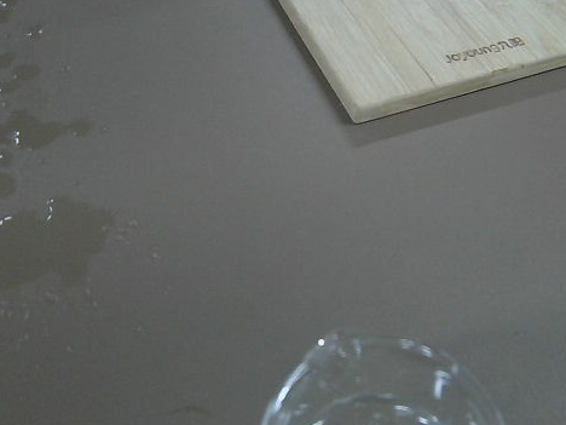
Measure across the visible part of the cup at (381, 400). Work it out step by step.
Real size ≈ 10.9 cm
Edge pixels: (272, 400), (490, 400)
Apparent size = 490 - 272 = 218 px
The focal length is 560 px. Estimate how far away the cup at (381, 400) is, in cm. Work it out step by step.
Depth = focal length · real size / apparent size = 560 · 10.9 / 218 = 28.0 cm
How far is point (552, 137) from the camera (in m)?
0.401
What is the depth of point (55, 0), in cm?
46.8
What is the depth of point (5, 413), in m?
0.265
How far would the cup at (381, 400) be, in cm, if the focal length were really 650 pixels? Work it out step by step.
Depth = focal length · real size / apparent size = 650 · 10.9 / 218 = 32.5 cm
